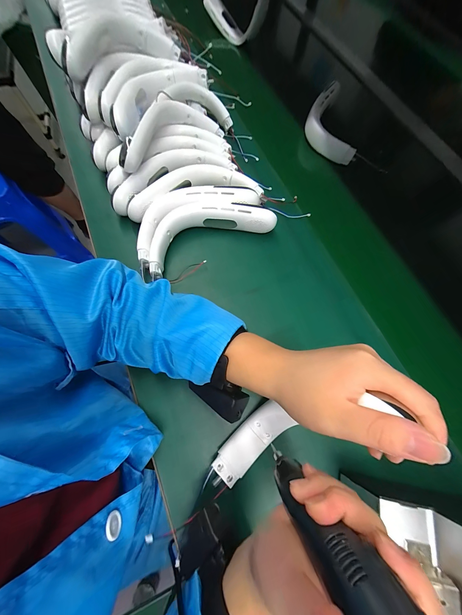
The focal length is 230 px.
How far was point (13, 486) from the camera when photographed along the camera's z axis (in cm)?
13.8

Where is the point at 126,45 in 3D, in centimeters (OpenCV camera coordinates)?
(-20.2, -50.5, 43.6)

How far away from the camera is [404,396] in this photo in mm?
147

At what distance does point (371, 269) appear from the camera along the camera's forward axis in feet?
3.57

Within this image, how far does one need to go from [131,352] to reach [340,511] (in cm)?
23.9

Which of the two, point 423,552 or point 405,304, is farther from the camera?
point 405,304

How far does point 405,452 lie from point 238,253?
34.5 centimetres

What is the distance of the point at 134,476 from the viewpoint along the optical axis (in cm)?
24.9

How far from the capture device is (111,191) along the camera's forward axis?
390 millimetres

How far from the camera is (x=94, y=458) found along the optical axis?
210 millimetres

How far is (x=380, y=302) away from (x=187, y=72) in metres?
1.14

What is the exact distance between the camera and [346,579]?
0.12m

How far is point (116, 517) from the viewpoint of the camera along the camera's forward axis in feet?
0.67

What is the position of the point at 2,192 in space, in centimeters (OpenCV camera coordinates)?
(-83.2, -41.9, 82.4)

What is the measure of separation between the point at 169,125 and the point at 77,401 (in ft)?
1.62

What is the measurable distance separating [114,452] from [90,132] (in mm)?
542

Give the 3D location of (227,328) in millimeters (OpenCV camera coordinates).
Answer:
(-4, 21, 230)

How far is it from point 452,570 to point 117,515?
302 millimetres

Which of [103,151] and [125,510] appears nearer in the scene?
[125,510]

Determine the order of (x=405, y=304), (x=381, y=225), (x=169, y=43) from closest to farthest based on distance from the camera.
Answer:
(x=169, y=43)
(x=405, y=304)
(x=381, y=225)

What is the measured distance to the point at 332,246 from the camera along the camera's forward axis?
99.1 cm

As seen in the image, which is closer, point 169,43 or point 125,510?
point 125,510

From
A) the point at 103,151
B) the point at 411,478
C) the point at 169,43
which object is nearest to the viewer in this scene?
the point at 411,478
